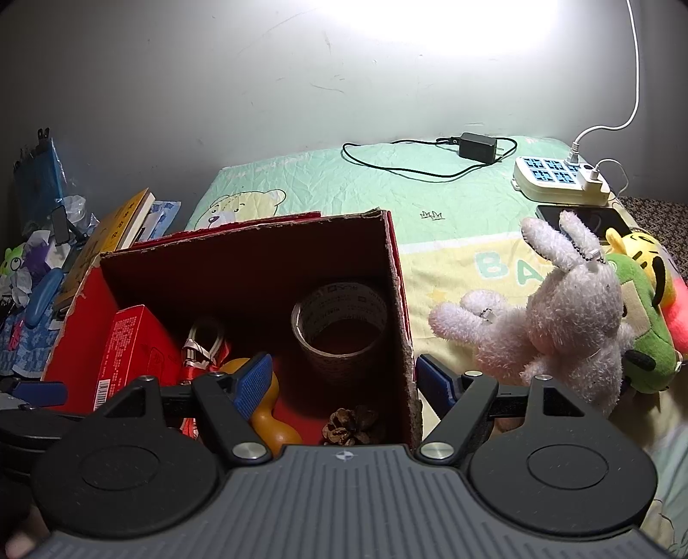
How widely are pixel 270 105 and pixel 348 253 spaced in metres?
0.433

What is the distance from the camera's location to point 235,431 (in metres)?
0.063

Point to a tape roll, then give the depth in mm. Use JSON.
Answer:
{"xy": [344, 331], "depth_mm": 318}

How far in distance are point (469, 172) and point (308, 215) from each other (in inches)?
14.41

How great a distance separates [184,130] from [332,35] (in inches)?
13.76

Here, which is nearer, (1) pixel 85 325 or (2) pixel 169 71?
(1) pixel 85 325

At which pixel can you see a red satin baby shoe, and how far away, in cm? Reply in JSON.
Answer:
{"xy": [207, 348], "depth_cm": 29.2}

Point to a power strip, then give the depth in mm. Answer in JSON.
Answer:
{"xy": [559, 181], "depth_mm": 402}

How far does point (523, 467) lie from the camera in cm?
4.7

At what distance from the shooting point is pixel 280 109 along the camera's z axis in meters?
0.540

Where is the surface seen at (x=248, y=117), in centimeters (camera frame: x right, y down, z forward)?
(-19.1, -31.5, 54.8)

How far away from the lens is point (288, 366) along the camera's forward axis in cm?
29.8

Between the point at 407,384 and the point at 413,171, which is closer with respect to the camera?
the point at 407,384

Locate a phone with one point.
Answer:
[585, 217]

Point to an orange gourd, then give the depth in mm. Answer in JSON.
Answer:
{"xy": [277, 433], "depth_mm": 222}

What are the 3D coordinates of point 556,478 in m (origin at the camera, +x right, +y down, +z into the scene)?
(0.039, 0.037, 0.042)

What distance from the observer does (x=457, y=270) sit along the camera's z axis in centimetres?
35.4

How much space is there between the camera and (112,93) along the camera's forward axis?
45.2cm

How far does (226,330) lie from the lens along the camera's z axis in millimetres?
334

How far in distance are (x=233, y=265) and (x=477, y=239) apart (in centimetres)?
29.3

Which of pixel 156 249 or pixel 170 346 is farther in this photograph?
pixel 170 346

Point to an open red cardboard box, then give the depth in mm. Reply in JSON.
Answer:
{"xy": [400, 301], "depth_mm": 177}

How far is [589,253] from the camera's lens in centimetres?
16.6
